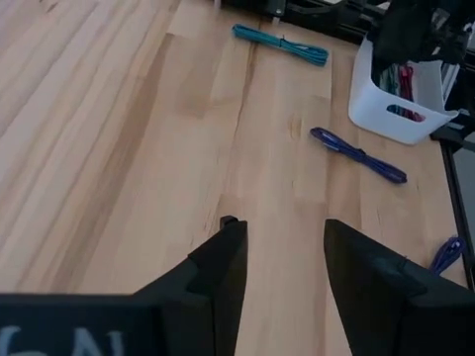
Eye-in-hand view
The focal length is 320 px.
forward reach from fingertips to the white bin at (x=371, y=117): 15in.
the white bin at (x=371, y=117) sideways correction: 6in to the right.
